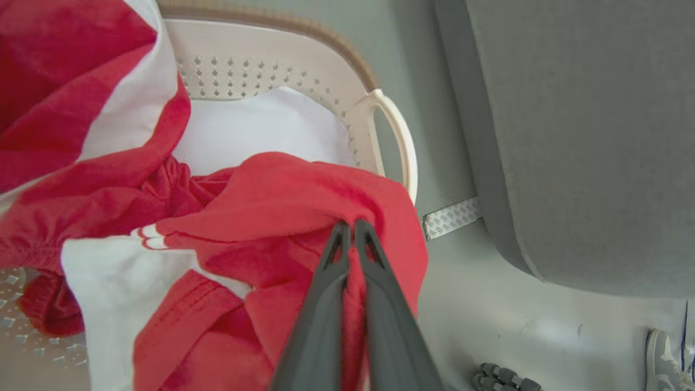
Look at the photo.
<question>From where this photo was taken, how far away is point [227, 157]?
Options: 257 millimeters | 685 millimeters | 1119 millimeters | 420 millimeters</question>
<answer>257 millimeters</answer>
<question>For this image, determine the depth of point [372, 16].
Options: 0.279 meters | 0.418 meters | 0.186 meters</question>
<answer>0.418 meters</answer>
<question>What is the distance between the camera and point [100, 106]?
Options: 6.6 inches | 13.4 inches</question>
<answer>6.6 inches</answer>
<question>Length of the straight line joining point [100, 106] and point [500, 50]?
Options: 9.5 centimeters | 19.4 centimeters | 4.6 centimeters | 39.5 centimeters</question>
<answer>39.5 centimeters</answer>
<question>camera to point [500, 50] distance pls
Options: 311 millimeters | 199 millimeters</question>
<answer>311 millimeters</answer>
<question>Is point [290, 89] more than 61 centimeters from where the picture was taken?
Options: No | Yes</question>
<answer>No</answer>
